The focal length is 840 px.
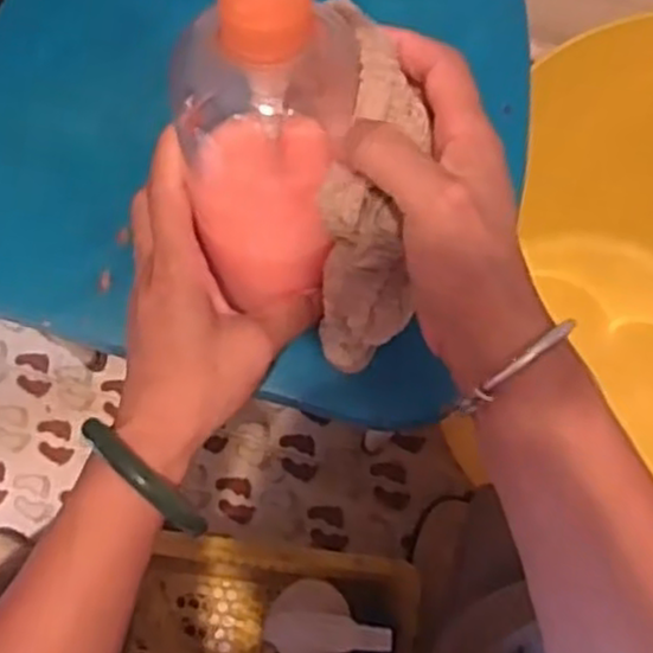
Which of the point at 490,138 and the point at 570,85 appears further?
the point at 570,85

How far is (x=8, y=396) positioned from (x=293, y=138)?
24.31 inches

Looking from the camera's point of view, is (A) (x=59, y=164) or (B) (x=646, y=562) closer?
(B) (x=646, y=562)

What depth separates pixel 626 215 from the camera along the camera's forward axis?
887 millimetres

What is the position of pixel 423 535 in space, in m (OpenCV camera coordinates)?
(0.097, 0.209, 0.856)

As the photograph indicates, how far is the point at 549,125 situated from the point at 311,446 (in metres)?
0.42

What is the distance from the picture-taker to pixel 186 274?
393mm

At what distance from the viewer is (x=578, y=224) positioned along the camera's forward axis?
3.029ft

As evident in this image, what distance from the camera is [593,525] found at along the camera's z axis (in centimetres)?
32.1

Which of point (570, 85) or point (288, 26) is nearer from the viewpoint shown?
point (288, 26)

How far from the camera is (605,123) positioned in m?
0.84

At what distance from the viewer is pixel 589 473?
1.055 feet

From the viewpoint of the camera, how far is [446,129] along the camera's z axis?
1.138 feet

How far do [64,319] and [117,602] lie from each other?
18.6 cm

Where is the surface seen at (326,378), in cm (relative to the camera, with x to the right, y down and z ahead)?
(0.0, 3.0, 48.6)

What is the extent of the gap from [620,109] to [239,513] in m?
0.56

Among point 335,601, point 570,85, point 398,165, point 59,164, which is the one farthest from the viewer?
point 570,85

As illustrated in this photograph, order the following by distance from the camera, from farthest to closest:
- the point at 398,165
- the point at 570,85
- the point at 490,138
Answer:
the point at 570,85 → the point at 490,138 → the point at 398,165

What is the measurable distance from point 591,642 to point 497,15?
15.67 inches

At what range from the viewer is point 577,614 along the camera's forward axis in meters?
0.33

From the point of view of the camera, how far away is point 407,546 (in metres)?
0.87

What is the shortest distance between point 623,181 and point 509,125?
37.2cm

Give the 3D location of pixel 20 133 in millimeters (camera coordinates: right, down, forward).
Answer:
(-194, -123, 526)
